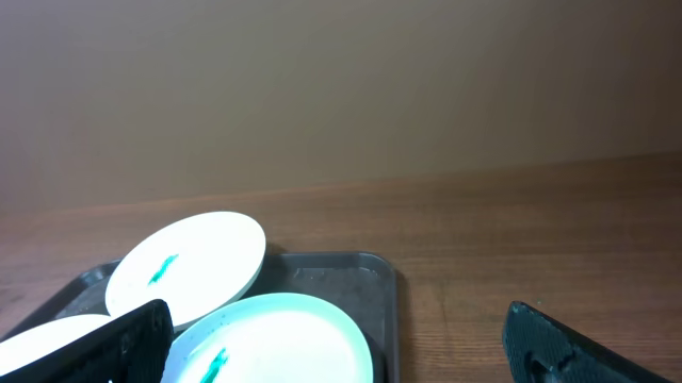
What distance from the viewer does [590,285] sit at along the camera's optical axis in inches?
13.10

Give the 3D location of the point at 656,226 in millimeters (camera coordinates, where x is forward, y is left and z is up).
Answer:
(400, -373, -42)

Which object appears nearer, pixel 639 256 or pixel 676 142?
pixel 639 256

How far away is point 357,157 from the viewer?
0.61 metres

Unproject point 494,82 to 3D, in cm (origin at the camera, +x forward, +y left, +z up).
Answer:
(53.6, -24.5, 16.8)

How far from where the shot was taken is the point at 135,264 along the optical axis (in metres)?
0.42

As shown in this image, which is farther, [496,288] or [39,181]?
[39,181]

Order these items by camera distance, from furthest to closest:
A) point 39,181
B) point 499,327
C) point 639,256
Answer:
point 39,181, point 639,256, point 499,327

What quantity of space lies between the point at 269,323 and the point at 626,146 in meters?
0.62

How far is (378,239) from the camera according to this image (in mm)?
453

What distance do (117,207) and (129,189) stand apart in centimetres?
4.3

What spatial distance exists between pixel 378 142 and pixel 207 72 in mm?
304

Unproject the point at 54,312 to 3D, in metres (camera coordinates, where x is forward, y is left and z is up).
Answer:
(0.405, 0.335, -0.145)

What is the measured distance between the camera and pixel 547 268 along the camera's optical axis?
0.36 meters

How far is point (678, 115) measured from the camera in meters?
0.54

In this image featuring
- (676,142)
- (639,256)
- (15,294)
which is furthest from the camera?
(676,142)

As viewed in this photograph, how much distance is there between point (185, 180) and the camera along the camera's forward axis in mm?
654

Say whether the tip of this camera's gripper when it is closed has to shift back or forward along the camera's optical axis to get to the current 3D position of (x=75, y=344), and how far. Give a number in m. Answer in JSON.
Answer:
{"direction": "back", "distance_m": 0.029}

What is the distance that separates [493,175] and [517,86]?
0.14 metres

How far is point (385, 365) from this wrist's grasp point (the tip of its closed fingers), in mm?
225

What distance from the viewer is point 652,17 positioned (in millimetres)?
481

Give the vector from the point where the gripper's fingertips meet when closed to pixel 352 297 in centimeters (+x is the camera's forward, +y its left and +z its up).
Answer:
(26.7, -1.5, -7.8)

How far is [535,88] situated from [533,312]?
1.823ft

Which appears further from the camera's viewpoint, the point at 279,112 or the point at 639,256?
the point at 279,112

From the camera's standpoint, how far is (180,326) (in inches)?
13.04

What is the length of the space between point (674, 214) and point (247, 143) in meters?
0.61

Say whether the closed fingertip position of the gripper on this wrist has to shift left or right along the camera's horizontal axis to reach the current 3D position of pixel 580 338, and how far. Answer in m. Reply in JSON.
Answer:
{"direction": "right", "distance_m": 0.050}
